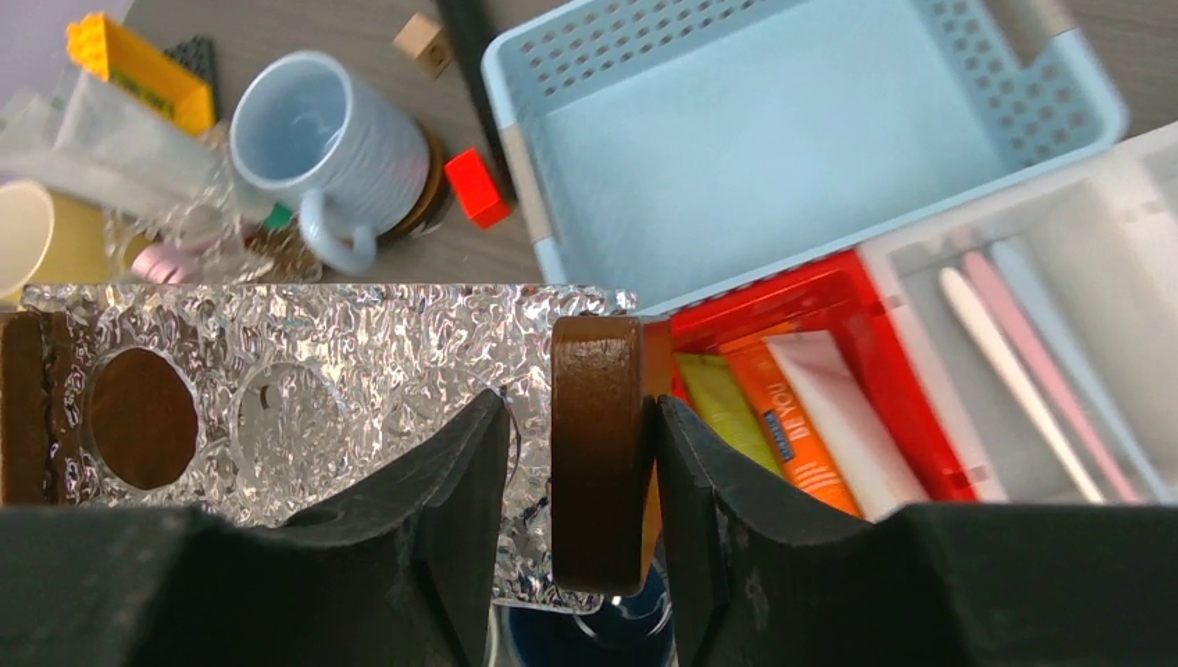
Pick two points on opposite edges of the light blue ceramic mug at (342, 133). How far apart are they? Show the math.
Real size ≈ 9.1 cm
Opposite edges: (287, 205), (375, 92)
Apparent size = sqrt((375 - 287)^2 + (205 - 92)^2) = 143 px
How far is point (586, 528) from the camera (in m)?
0.128
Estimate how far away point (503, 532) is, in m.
0.144
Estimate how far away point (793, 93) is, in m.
0.411
